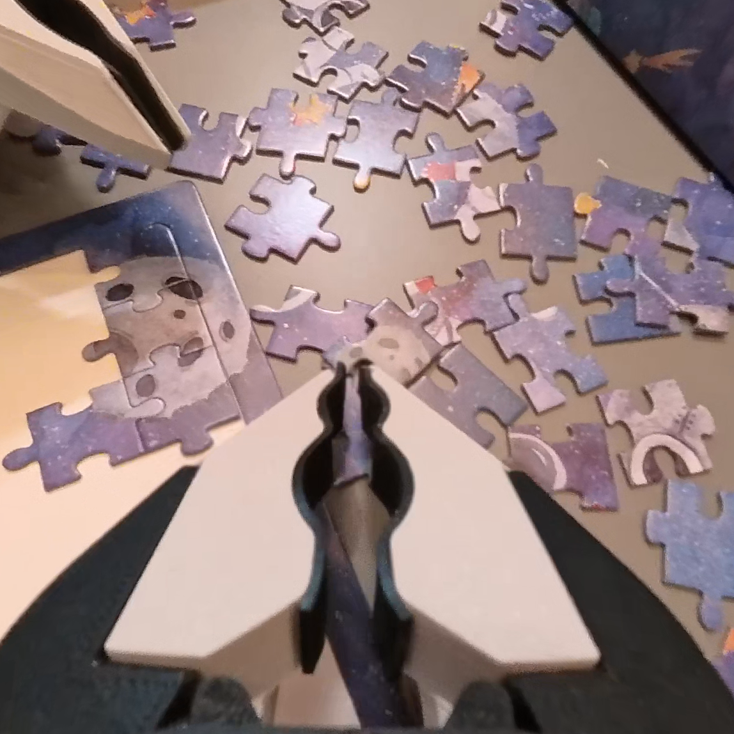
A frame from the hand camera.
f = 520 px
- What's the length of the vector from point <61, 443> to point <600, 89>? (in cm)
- ~24.2 centimeters
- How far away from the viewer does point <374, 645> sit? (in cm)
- ~13.8 centimeters
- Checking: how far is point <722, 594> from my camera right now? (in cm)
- ~14.6 centimeters
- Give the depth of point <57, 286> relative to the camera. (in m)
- ~0.181 meters
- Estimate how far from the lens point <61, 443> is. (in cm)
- ~15.8 centimeters
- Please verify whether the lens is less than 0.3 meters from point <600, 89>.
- yes
